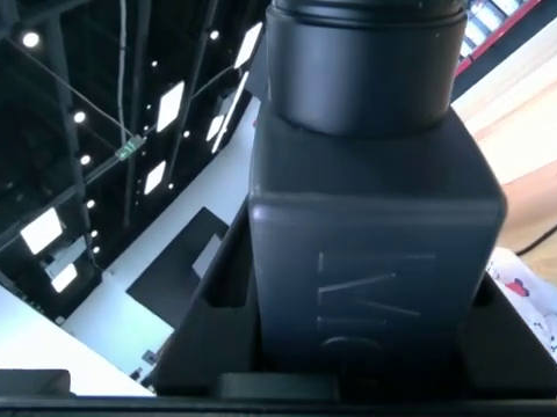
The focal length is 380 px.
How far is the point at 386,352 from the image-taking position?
71 mm

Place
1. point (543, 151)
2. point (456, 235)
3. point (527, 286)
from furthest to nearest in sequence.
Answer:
point (543, 151), point (527, 286), point (456, 235)

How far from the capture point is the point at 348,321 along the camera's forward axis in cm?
6.7

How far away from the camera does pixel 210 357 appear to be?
7.1 cm

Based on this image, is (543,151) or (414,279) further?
(543,151)

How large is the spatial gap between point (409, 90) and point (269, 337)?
1.97 inches

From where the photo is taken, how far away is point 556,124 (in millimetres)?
555

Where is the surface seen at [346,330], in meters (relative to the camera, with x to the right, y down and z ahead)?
(0.012, 0.022, 0.068)

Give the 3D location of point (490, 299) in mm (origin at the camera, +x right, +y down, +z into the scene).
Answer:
(47, 20, 81)

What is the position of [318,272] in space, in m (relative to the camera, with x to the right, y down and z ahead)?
(0.007, 0.010, 0.061)

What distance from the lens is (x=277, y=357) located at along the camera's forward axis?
7.5 centimetres

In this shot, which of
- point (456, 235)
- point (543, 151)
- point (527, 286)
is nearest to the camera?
point (456, 235)

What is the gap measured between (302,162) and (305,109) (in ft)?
0.036

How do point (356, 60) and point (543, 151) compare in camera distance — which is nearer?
point (356, 60)

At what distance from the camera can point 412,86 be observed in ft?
0.194

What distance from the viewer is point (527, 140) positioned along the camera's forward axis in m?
0.600

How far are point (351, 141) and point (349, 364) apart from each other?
0.043m

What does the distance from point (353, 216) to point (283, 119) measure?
2.5cm

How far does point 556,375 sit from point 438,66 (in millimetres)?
58

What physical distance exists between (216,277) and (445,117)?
0.189ft

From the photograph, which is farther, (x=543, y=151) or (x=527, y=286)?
(x=543, y=151)

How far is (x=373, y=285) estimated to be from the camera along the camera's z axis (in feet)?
0.202

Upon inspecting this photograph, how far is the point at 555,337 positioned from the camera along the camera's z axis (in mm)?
346
